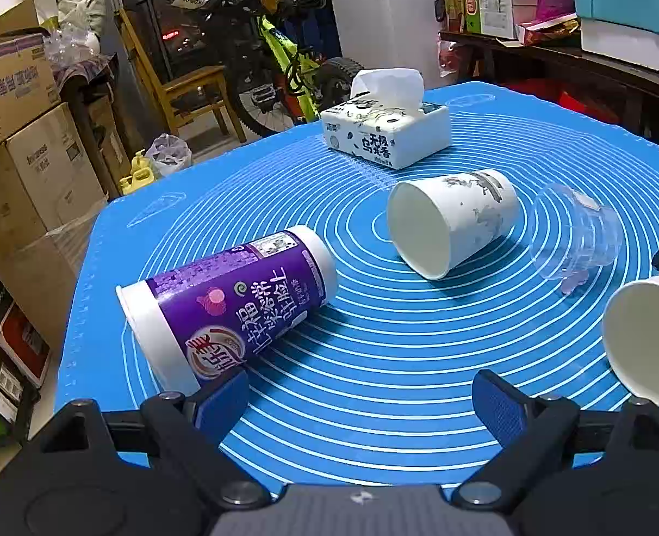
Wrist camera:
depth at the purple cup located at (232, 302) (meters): 0.21
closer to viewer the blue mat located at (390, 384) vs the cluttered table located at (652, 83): blue mat
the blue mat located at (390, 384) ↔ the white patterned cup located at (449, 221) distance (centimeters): 10
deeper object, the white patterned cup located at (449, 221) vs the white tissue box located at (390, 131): white tissue box
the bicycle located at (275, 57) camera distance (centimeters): 130
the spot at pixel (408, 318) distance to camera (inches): 10
